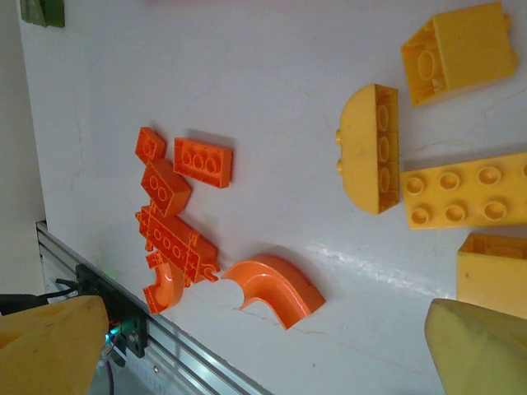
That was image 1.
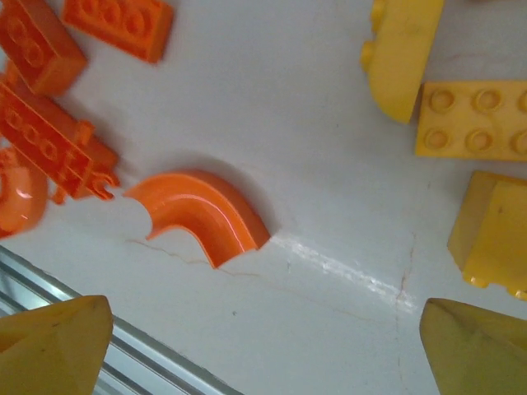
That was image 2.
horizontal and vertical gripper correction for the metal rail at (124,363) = Left by 10.8 cm, down by 15.2 cm
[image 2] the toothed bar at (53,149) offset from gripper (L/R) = Left by 12.7 cm
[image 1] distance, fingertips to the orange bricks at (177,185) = 22.1 cm
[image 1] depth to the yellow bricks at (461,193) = 15.4 cm
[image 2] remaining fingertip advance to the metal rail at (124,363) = 9.3 cm
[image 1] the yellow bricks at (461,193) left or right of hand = Right
